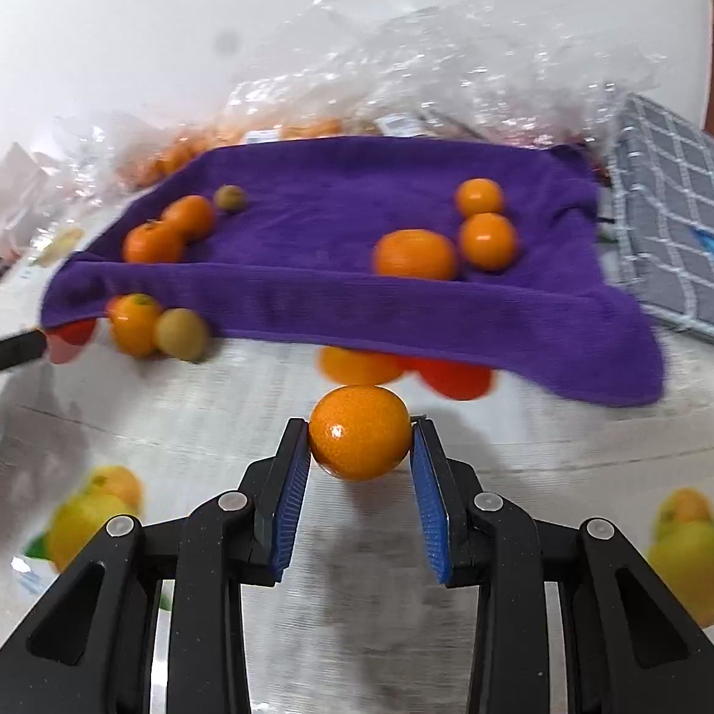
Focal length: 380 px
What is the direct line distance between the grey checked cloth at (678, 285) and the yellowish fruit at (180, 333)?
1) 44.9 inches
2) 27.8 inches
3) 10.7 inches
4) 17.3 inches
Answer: 3
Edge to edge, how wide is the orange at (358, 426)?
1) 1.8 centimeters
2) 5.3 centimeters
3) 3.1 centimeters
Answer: 3
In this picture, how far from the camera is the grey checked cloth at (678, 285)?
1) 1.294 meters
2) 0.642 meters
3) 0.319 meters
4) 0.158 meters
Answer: 4
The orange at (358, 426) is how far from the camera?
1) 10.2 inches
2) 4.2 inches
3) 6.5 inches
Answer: 2
